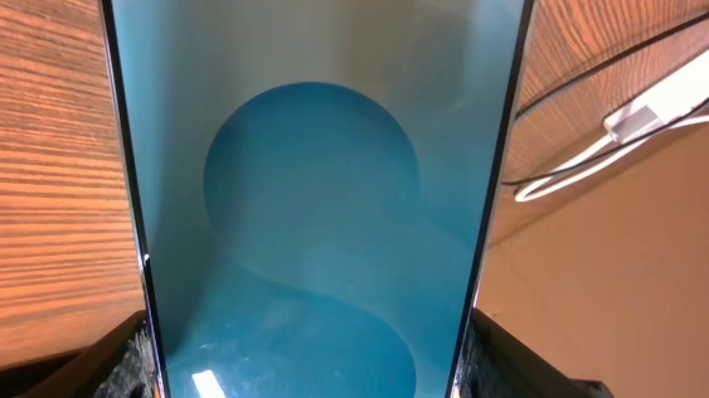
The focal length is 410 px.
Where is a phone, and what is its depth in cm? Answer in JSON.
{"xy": [315, 73], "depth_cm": 7.1}
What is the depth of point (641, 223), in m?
0.667
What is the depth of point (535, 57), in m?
0.201
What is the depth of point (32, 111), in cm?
10.8
